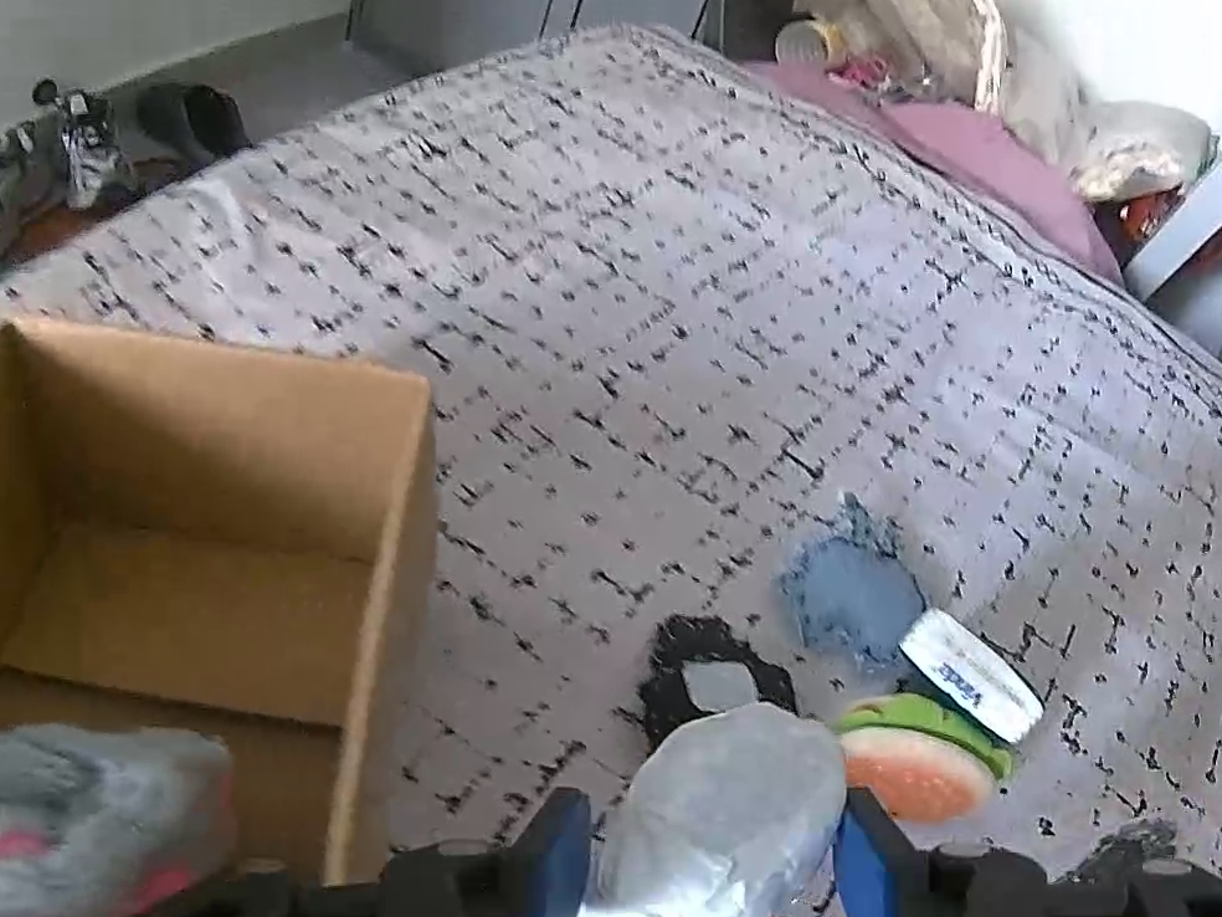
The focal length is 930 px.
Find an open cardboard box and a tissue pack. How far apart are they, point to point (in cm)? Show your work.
Open cardboard box: pixel (385, 568), depth ≈ 22.0 cm
Tissue pack: pixel (975, 680), depth ≈ 29.8 cm
Gap across the image ≈ 17.2 cm
Depth gap = 29.8 - 22.0 = 7.8 cm
Straight-line distance = sqrt(gap across the image^2 + depth gap^2) = sqrt(17.2^2 + 7.8^2) = 18.9 cm
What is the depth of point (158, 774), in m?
0.19
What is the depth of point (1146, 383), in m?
0.58
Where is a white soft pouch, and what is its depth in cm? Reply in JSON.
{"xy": [720, 841], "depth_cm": 13.0}
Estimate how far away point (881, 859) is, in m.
0.11
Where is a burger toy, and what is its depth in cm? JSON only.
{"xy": [919, 761], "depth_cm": 29.6}
